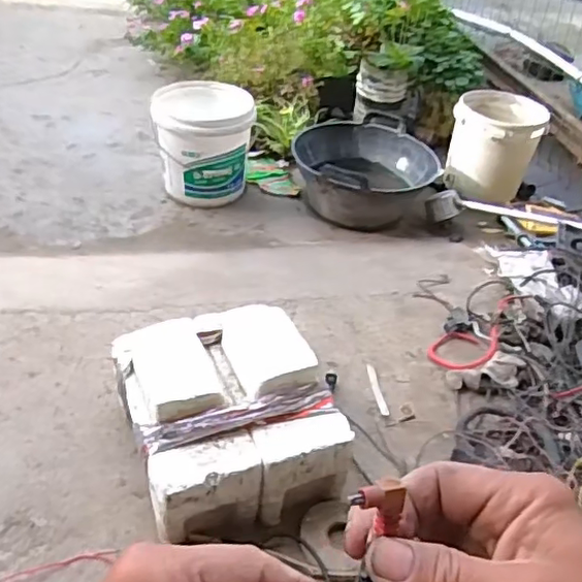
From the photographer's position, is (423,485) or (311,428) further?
(311,428)

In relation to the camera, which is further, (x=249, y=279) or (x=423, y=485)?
(x=249, y=279)

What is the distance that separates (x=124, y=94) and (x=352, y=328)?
129.4 centimetres

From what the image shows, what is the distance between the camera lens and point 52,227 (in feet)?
4.720

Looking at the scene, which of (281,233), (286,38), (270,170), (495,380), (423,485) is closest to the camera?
(423,485)

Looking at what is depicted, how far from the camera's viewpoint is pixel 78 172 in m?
1.610

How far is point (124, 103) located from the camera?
1972mm

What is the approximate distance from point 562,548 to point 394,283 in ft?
3.436

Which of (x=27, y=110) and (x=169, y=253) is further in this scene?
(x=27, y=110)

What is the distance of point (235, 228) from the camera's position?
58.41 inches

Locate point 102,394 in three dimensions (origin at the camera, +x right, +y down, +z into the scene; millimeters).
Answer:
(-297, 164, 983)

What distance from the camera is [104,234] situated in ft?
4.671

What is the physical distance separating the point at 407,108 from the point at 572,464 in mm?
1259

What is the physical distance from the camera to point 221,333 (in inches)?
35.36

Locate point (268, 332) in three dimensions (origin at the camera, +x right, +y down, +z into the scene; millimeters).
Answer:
(-32, 60, 889)

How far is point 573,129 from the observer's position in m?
1.732

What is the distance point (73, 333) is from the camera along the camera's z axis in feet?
3.549

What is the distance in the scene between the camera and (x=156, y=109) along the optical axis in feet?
4.790

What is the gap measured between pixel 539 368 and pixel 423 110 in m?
0.985

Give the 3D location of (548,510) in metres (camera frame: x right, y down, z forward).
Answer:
(0.103, 0.088, 0.250)

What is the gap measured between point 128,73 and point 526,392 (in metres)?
1.717

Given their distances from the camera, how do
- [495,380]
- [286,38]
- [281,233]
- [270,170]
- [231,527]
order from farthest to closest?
[286,38] → [270,170] → [281,233] → [495,380] → [231,527]

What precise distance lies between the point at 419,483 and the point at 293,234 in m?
1.238
